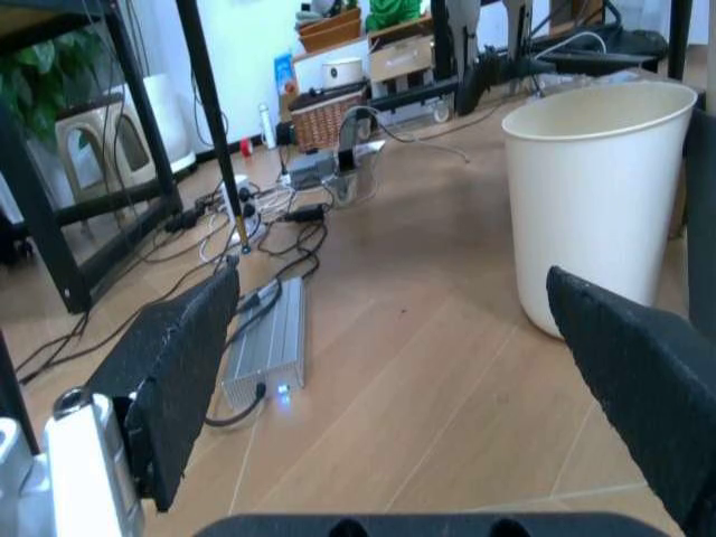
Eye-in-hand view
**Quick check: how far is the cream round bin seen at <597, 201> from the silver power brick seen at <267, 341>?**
~21.3 inches.

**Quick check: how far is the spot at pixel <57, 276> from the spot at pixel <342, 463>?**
~41.5 inches.

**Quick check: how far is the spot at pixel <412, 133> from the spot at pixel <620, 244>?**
~55.4 inches.

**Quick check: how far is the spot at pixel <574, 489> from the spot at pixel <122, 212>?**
~81.5 inches.

